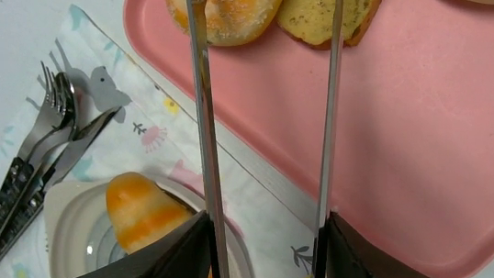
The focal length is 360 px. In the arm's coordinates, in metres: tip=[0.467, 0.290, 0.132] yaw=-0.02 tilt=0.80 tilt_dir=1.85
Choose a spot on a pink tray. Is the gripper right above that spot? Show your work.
Pink tray: pixel (458, 127)
Spot straight below the gripper: (318, 185)
Gap right in the picture ≈ 0.086 m
Gap up in the picture ≈ 0.041 m
Picture right, in the arm's axes = (cos(yaw), sin(yaw)) = (cos(-0.02), sin(-0.02)) = (1.000, -0.020)
Picture up, in the arm's axes = (-sin(yaw), cos(yaw)) = (0.020, 1.000)
Move = gap right × picture right + gap up × picture up = 0.086 × (1.000, -0.020) + 0.041 × (0.020, 1.000) = (0.087, 0.039) m
Target = tip + move = (0.467, 0.290) + (0.087, 0.039) = (0.554, 0.329) m
Length of the move = √(0.087² + 0.039²) = 0.095 m
Lined up (within 0.02 m)? 0.095 ≥ 0.02, so no
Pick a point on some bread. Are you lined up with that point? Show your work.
Bread: pixel (307, 9)
Spot straight below the gripper: (318, 185)
Gap right in the picture ≈ -0.004 m
Gap up in the picture ≈ 0.109 m
Picture right, in the arm's axes = (cos(yaw), sin(yaw)) = (cos(-0.02), sin(-0.02)) = (1.000, -0.020)
Picture up, in the arm's axes = (-sin(yaw), cos(yaw)) = (0.020, 1.000)
Move = gap right × picture right + gap up × picture up = -0.004 × (1.000, -0.020) + 0.109 × (0.020, 1.000) = (-0.002, 0.109) m
Target = tip + move = (0.467, 0.290) + (-0.002, 0.109) = (0.465, 0.399) m
Length of the move = √((-0.002)² + 0.109²) = 0.109 m
Lined up (within 0.02 m)? 0.109 ≥ 0.02, so no
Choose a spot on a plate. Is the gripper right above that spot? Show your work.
Plate: pixel (80, 234)
Spot straight below the gripper: (318, 185)
Gap right in the picture ≈ -0.210 m
Gap up in the picture ≈ -0.053 m
Picture right, in the arm's axes = (cos(yaw), sin(yaw)) = (cos(-0.02), sin(-0.02)) = (1.000, -0.020)
Picture up, in the arm's axes = (-sin(yaw), cos(yaw)) = (0.020, 1.000)
Move = gap right × picture right + gap up × picture up = -0.210 × (1.000, -0.020) + (-0.053) × (0.020, 1.000) = (-0.211, -0.049) m
Target = tip + move = (0.467, 0.290) + (-0.211, -0.049) = (0.256, 0.241) m
Length of the move = √((-0.211)² + (-0.049)²) = 0.217 m
Lined up (within 0.02 m)? 0.217 ≥ 0.02, so no
